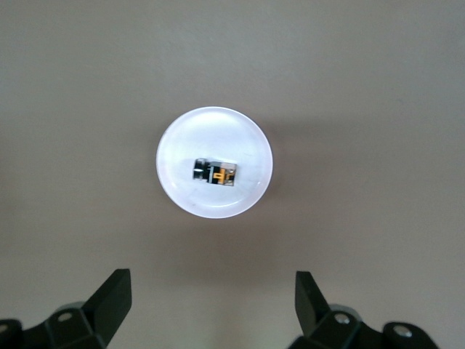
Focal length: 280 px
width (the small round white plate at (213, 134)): 18.6 cm.
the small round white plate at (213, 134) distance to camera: 45.5 cm.
